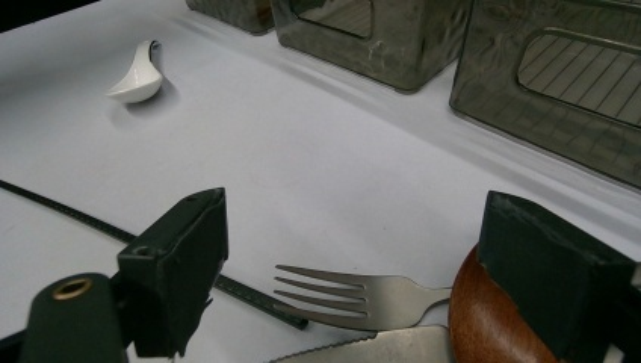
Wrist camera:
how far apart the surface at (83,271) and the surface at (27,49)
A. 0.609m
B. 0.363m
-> B
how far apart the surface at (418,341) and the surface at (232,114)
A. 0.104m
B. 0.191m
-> B
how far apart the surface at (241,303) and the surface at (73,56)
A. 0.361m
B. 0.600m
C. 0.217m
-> A
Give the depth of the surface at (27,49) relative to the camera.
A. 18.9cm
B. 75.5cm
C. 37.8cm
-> C
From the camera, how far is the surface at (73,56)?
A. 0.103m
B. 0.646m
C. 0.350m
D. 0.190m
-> C
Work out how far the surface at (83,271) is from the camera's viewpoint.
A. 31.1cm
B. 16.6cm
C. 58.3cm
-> B
